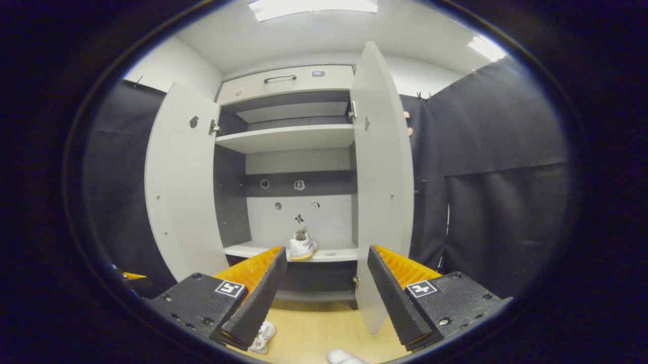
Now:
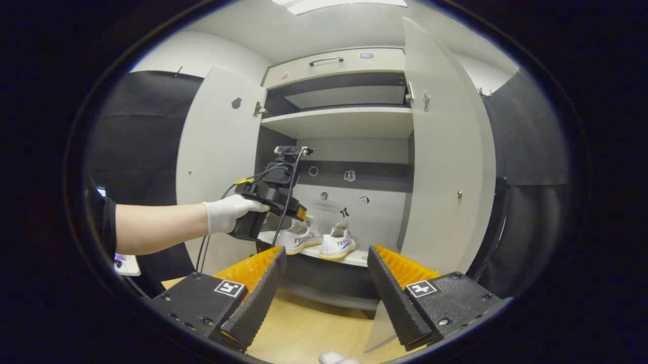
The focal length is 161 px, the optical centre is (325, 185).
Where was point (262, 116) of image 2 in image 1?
[216, 134]
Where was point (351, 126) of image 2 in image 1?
[299, 140]
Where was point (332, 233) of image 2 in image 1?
[295, 238]
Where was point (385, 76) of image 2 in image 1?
[332, 94]
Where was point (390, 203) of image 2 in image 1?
[339, 206]
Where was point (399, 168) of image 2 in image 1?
[343, 173]
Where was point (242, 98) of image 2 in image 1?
[199, 117]
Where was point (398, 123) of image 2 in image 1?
[341, 136]
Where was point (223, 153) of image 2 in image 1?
[185, 175]
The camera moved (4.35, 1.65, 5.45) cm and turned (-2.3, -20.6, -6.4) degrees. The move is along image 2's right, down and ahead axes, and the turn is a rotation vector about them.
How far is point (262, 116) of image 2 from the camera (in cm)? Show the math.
In image 1: (216, 134)
Lens distortion: too large to triangulate
Estimated depth ≈ 50.2 cm
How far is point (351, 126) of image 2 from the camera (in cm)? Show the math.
In image 1: (299, 140)
Lens distortion: too large to triangulate
Estimated depth ≈ 51.3 cm
